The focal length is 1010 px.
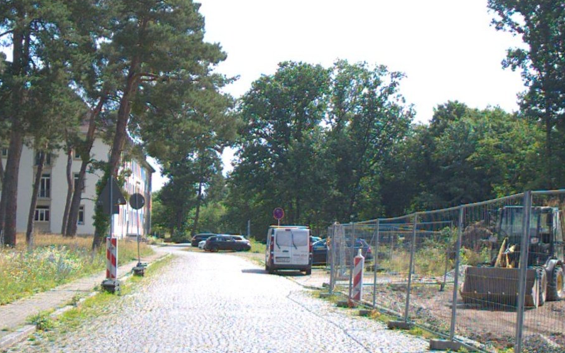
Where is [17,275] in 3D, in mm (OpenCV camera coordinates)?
(-6064, 2153, 22827)

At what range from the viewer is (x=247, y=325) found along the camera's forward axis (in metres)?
17.3

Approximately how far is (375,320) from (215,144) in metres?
37.8

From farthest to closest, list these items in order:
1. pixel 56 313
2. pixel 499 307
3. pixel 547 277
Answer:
pixel 547 277
pixel 499 307
pixel 56 313

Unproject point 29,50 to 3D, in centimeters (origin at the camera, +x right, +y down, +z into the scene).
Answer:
(-1240, -590, 4936)

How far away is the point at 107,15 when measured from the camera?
52.9m

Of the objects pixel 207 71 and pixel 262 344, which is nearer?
pixel 262 344

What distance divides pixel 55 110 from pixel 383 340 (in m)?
36.3

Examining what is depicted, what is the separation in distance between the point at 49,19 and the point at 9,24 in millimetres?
2125

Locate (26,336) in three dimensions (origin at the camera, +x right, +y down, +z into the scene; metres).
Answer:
(-3.87, 2.30, 15.03)

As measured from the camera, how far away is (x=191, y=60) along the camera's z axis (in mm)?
57219

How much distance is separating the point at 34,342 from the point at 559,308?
15073 millimetres

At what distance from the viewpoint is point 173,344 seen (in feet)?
45.8

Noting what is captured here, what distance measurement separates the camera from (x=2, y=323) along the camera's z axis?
16.3 metres

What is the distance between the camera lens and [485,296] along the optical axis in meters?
25.9

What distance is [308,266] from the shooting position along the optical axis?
4361 centimetres

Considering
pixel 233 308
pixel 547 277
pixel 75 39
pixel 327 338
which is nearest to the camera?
pixel 327 338

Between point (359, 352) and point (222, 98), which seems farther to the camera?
point (222, 98)

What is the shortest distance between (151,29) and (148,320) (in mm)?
39139

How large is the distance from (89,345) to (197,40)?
44.7m

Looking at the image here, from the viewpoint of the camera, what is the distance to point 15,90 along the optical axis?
1901 inches

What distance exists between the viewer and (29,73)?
49.2 metres

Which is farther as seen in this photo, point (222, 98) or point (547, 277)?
point (222, 98)
